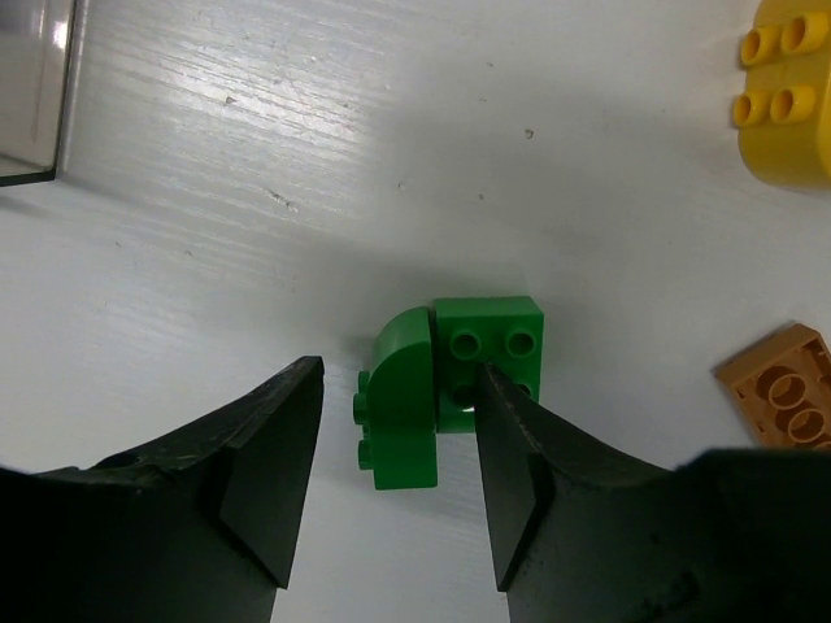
Operator: Moving a pointer rightward across the image, is the green lego seen at column 394, row 403 reached after the orange lego seen at column 777, row 382?
Robot: no
Operator: Dragging the orange lego seen at column 777, row 382 to the right in the image: toward the centre or away from the centre?
Robot: away from the centre
